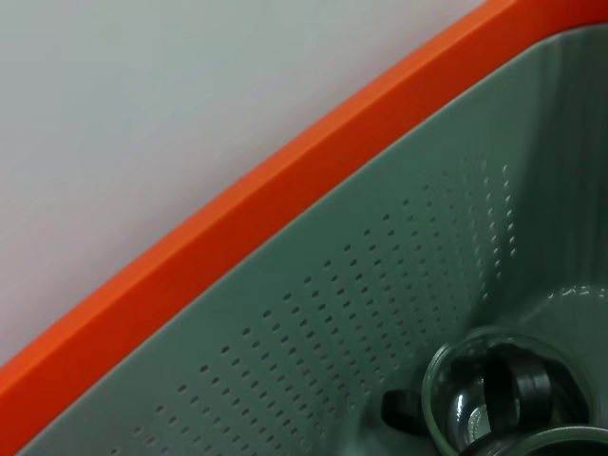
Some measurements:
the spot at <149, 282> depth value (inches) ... 7
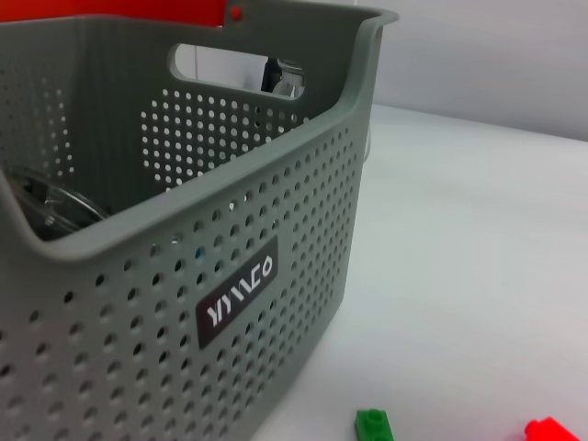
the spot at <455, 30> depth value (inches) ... 33
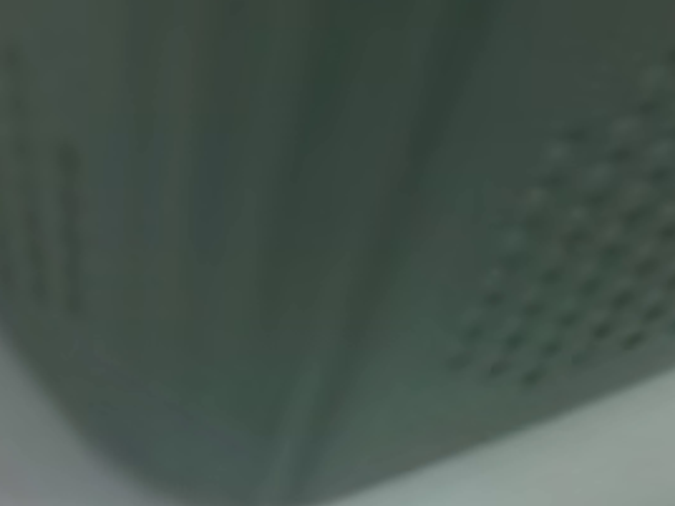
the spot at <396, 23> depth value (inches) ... 6
